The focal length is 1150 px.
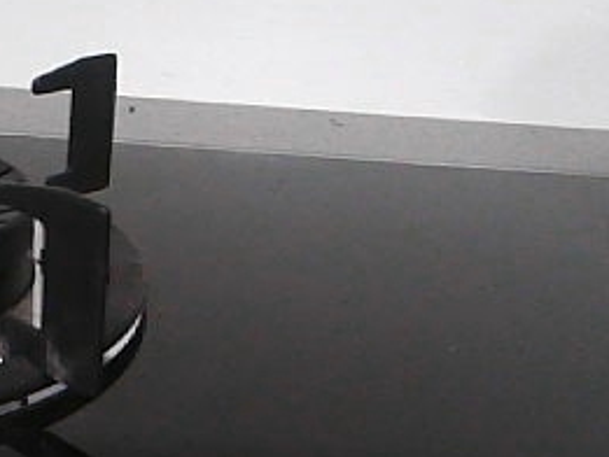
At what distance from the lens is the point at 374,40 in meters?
0.60

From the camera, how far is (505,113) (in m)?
0.63

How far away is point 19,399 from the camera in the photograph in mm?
283

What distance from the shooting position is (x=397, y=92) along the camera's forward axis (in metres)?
0.62

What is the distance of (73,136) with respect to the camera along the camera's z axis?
39.8cm

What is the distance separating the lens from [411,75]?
61.3 centimetres

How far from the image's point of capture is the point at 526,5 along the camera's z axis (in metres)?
0.61

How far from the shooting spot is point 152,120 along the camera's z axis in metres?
0.56
